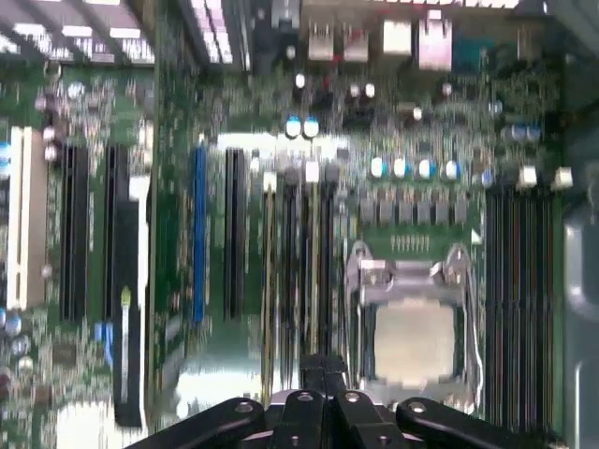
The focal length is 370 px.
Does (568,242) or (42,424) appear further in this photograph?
(568,242)

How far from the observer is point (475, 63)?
0.677 feet

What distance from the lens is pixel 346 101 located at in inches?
7.90

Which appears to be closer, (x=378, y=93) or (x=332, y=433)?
(x=332, y=433)

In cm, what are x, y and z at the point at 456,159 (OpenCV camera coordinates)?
(8.8, -3.9, 20.7)

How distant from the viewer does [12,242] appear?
175mm

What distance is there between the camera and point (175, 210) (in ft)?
0.49

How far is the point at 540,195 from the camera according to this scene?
7.90 inches

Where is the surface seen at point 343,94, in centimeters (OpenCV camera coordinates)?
(2.4, -7.3, 20.2)

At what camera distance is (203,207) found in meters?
0.20

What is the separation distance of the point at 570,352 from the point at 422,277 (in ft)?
0.31

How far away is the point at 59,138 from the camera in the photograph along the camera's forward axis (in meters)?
0.18

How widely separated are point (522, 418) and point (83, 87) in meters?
0.30

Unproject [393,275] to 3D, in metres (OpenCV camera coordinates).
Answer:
(0.051, 0.025, 0.199)

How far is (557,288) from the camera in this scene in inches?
8.20

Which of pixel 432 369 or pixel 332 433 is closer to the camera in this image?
pixel 332 433

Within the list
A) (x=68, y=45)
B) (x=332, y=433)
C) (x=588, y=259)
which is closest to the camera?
(x=332, y=433)

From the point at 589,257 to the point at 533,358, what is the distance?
0.06 m

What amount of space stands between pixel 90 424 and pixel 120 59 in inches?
7.22

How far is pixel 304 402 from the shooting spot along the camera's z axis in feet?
0.36

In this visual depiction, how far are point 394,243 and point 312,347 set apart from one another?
72mm

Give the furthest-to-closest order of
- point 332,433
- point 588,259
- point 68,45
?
point 588,259 → point 68,45 → point 332,433

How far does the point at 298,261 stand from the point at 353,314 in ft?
0.14
